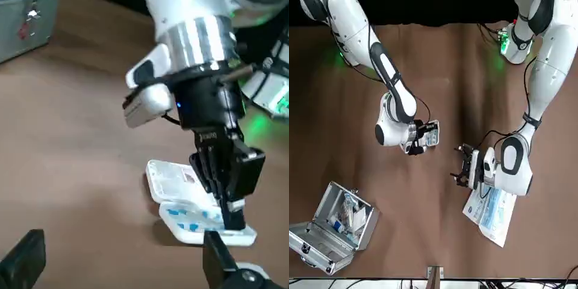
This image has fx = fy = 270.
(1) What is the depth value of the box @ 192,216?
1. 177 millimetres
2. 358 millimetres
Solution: 2. 358 millimetres
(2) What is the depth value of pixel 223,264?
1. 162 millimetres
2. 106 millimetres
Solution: 2. 106 millimetres
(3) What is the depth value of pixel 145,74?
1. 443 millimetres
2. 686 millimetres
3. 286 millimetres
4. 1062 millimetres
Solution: 3. 286 millimetres
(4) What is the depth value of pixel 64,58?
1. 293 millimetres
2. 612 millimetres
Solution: 2. 612 millimetres
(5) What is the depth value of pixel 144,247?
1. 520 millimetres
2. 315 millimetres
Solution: 2. 315 millimetres
